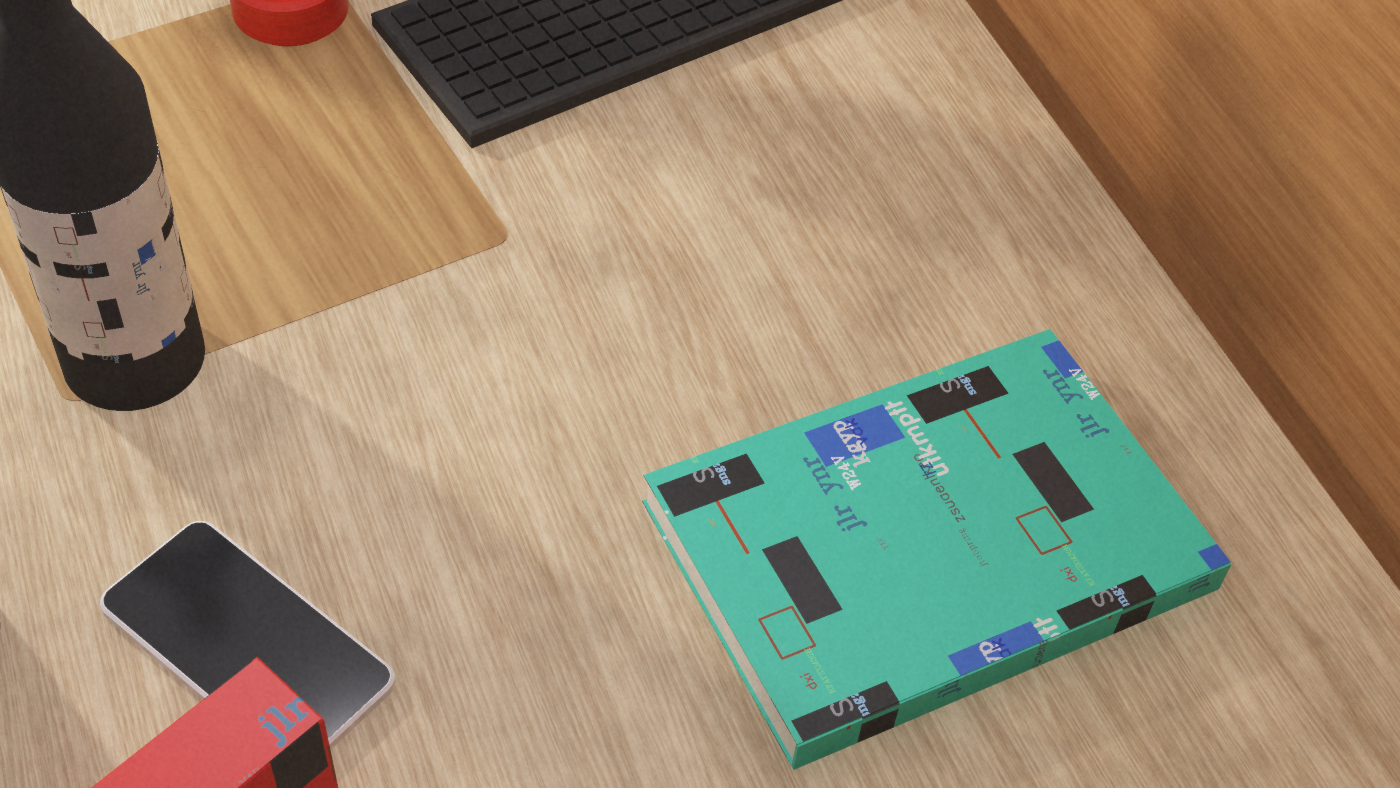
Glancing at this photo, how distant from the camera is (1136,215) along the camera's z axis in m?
1.18

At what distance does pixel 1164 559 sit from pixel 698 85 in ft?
1.43

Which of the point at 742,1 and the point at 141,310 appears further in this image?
the point at 742,1

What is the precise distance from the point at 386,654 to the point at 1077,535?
0.35 meters

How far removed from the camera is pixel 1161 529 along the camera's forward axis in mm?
956

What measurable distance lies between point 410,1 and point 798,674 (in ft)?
1.78

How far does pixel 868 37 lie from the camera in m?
1.22

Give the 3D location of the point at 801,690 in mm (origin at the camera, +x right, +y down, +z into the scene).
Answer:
(48, 140, 886)

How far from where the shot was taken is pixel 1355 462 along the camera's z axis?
1034mm

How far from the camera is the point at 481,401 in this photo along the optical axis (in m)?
1.01

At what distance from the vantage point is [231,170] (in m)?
1.11

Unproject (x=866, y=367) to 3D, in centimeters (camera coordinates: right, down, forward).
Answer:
(9.3, -1.5, 104.4)

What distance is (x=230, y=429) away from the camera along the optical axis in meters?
0.99

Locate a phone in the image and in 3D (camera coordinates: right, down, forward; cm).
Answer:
[239, 619], at (-22.4, 11.0, 91.2)

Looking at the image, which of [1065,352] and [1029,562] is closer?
[1029,562]

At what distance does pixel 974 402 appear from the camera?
39.44 inches
